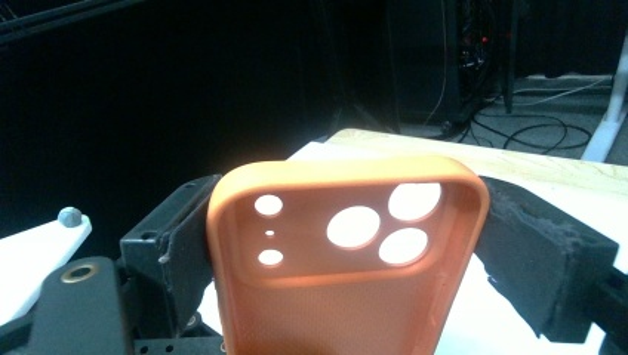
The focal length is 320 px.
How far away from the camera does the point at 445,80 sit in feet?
4.74

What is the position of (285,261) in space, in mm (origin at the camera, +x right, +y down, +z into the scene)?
(-8, 23, 89)

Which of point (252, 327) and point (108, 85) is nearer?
point (252, 327)

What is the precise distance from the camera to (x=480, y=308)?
0.919ft

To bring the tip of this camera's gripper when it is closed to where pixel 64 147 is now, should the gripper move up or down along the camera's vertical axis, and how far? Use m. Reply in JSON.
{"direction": "up", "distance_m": 0.083}

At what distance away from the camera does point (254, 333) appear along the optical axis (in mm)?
99

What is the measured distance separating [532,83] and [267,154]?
160.5 cm

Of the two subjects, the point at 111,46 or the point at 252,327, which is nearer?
the point at 252,327

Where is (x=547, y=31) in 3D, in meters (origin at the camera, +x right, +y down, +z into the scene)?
(1.257, -0.780, 1.716)

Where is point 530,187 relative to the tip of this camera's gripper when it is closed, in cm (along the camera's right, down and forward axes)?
(25.4, 0.6, 27.3)

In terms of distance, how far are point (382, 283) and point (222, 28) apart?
1.21 m

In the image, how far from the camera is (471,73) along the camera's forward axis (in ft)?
5.34

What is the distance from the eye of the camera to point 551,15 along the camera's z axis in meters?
1.66

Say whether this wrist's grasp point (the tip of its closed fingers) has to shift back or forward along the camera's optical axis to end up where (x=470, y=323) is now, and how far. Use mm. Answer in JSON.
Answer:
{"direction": "forward", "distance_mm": 160}

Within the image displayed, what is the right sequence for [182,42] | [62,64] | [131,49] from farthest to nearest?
[182,42] → [131,49] → [62,64]

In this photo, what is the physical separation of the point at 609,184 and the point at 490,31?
167.1 centimetres

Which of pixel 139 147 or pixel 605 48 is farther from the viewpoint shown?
pixel 605 48

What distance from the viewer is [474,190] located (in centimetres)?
7.9

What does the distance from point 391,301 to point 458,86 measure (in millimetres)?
1607

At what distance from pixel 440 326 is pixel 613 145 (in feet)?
5.49

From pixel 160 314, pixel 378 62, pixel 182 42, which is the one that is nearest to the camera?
pixel 160 314

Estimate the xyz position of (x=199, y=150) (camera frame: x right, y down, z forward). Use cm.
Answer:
(-40.0, -9.3, 112.7)

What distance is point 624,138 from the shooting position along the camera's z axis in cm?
130.9

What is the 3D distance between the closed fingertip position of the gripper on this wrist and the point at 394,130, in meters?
1.58

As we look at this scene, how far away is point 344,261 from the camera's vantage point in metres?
0.09

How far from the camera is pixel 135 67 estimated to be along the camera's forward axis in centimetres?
92.1

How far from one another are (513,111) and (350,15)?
1.01m
